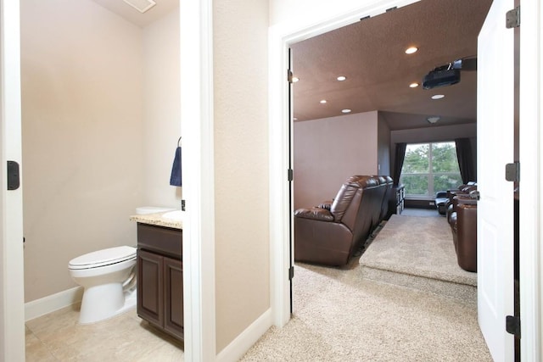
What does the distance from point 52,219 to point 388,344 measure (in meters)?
2.74

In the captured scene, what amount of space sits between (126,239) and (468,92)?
5.77 meters

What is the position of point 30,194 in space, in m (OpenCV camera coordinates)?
(-1.93, 0.11, 1.88)

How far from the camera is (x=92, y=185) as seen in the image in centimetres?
224

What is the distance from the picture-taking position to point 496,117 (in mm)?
1287

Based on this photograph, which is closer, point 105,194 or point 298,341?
point 298,341

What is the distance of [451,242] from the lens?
3.08m

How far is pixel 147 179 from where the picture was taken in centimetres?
258

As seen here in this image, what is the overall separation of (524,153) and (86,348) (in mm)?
2640

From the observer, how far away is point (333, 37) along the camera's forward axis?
97.4 inches

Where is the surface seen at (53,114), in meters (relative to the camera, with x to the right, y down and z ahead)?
(-1.86, -0.57, 2.01)

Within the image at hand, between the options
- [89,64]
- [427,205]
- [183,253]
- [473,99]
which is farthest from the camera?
[427,205]

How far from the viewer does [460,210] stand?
205cm

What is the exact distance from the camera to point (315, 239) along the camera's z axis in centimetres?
273

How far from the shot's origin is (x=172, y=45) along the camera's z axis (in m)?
2.34

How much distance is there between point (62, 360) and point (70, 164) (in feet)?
4.95

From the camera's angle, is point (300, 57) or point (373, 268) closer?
point (373, 268)

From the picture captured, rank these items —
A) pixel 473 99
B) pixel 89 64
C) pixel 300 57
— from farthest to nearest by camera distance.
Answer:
pixel 473 99 > pixel 300 57 > pixel 89 64

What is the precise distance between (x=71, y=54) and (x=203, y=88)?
1852 millimetres

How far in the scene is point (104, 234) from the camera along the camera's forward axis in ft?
7.60

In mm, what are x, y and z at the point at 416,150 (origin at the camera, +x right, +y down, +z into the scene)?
(5011, -1058, 8125)

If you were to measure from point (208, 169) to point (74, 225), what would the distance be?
71.0 inches

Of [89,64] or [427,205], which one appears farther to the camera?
[427,205]
